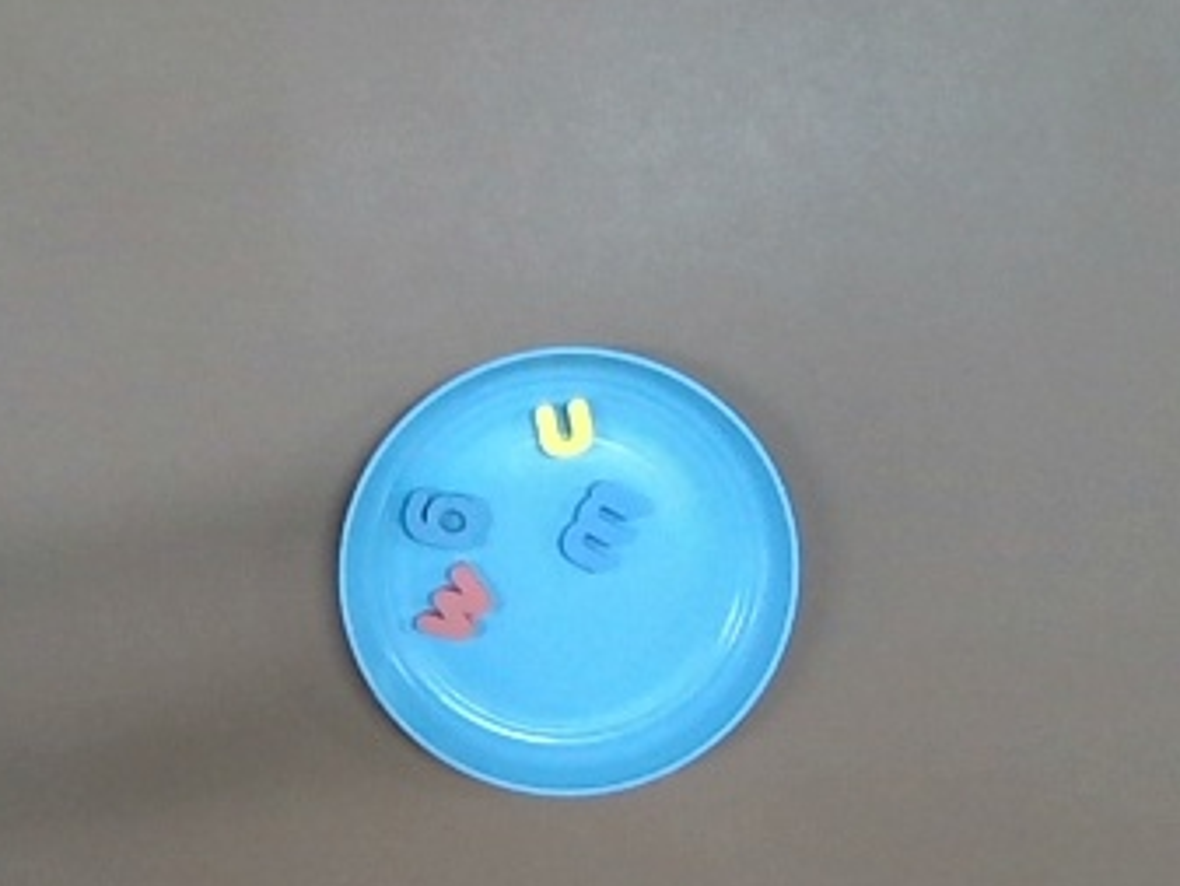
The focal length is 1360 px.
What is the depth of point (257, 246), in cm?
58.4
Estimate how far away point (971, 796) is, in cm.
62.0
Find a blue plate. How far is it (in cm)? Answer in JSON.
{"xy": [568, 548], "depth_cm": 59.7}
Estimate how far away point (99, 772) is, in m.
0.625
